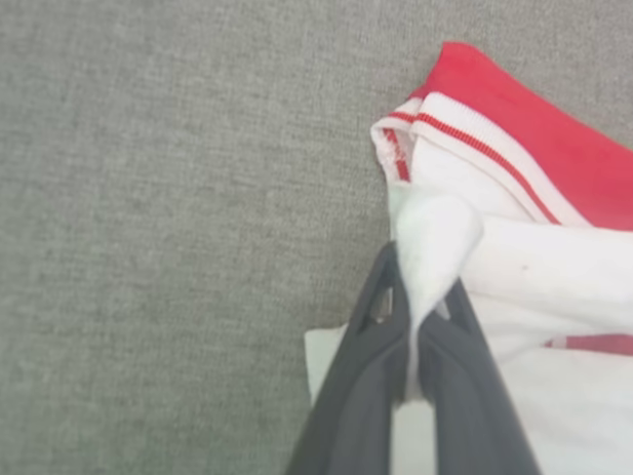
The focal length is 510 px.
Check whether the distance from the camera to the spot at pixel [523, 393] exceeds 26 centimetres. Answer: no
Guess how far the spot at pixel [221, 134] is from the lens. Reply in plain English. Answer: The range from the camera to the spot at pixel [221, 134] is 16.4 centimetres.
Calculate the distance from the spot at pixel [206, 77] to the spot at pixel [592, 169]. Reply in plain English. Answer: The distance from the spot at pixel [206, 77] to the spot at pixel [592, 169] is 13.7 centimetres.
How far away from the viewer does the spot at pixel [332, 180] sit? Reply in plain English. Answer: From the viewpoint of this photo, the spot at pixel [332, 180] is 16.5 centimetres away.
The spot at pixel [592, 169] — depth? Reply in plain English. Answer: The image puts the spot at pixel [592, 169] at a depth of 16.9 centimetres.
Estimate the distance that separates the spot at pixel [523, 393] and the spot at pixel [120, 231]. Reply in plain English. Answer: Measured point to point, the spot at pixel [523, 393] and the spot at pixel [120, 231] are 12.5 centimetres apart.
